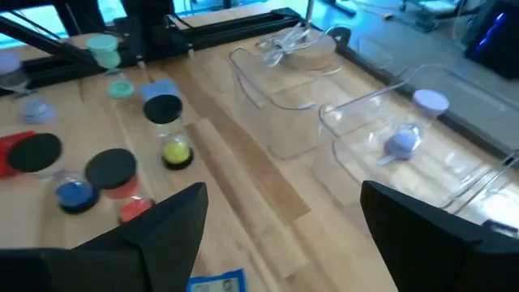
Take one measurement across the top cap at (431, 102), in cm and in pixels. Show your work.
Physical size ~ 4.4 cm
Endpoints: (413, 94), (445, 109)
Size in the image = sqrt((445 - 413)**2 + (109 - 94)**2) = 35 px
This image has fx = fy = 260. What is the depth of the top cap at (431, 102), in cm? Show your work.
Distance from the camera = focal length * physical size / size in the image = 260 * 4.4 / 35 = 32.7 cm
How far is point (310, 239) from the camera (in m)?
0.317
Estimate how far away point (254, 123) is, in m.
0.448
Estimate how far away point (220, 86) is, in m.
0.514
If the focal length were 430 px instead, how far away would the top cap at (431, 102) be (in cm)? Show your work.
Distance from the camera = focal length * physical size / size in the image = 430 * 4.4 / 35 = 54.1 cm
